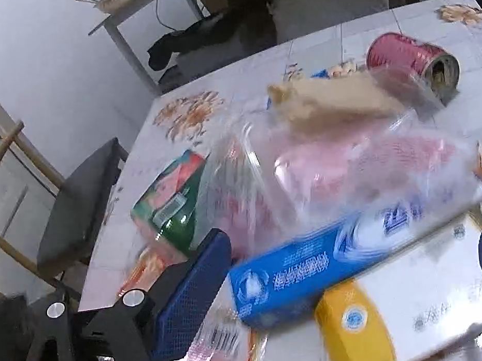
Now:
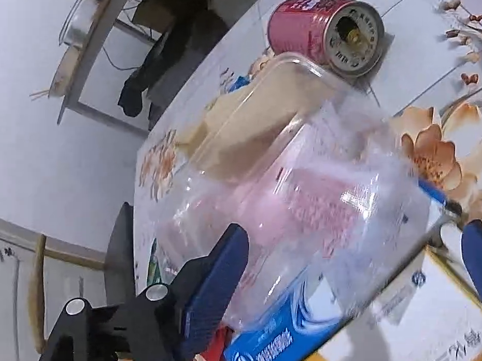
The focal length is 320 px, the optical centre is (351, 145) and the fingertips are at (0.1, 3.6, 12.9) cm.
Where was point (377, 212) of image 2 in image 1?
[439, 179]
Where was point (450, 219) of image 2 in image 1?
out of view
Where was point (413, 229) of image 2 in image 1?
[462, 197]
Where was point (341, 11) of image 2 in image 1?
[441, 56]
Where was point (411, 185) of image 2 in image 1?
[468, 171]
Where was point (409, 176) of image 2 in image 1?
[468, 166]
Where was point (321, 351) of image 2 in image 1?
[356, 278]
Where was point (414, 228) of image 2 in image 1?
[463, 197]
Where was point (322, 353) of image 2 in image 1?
[357, 280]
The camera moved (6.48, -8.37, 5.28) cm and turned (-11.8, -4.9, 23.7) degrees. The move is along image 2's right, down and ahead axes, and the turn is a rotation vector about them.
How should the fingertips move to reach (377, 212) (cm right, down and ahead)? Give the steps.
Same point in image 1: (439, 179)
Lens distortion: small
Corrected for the turn = (439, 179) rotated by (11.8, 4.9, -23.7) degrees = (463, 69)
Shift in y = 69 - 212 = -143 px
Pixels from centre = 69 - 145 = -76 px
Depth = (focal length × move down - pixels from centre × move ahead) / shift = (320 × (-8.37) - (-76) × 5.28) / (-143) = (-2678.4 - (-401.28)) / (-143) = -2277.12 / (-143) = 15.9 cm
Right of the camera = (x - centre x) × depth / focal length = (377 - 351) × 15.9 / 320 = 1.3 cm
Down from the camera = (y - centre y) × depth / focal length = (212 - 145) × 15.9 / 320 = 3.3 cm
From the fingertips = (right, down, depth) - fingertips = (1.3, 3.3, 15.9) - (0.1, 3.6, 12.9) = (1.2, -0.3, 3.0) cm
If I closed now, would that point be between the fingertips? no
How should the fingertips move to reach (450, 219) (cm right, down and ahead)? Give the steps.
Same point in image 1: out of view, so can't triangulate
Depth ≈ 14.9 cm
Right of the camera ≈ 4.9 cm
Down from the camera ≈ 3.6 cm
From the fingertips = (right, down, depth) - fingertips = (4.9, 3.6, 14.9) - (0.1, 3.6, 12.9) = (4.8, 0.0, 2.0) cm
If I closed now, would that point be between the fingertips? no
